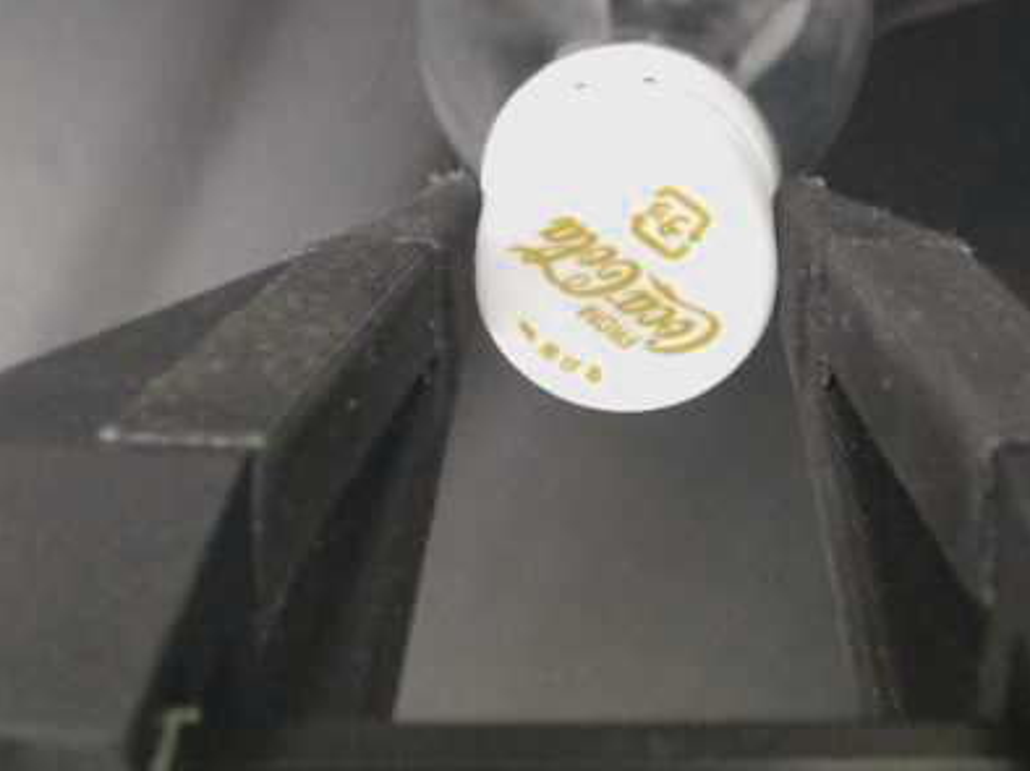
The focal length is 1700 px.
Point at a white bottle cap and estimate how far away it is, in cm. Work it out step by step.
Pixel: (631, 168)
Opposite edges: (622, 411), (631, 43)
Span in pixels = √((631 − 622)² + (411 − 43)²) = 368 px
Real span ≈ 3.5 cm
Distance = focal length × real span / span in pixels = 1700 × 3.5 / 368 = 16.2 cm
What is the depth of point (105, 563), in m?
0.080
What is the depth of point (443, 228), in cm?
14.2
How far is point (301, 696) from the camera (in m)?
0.112
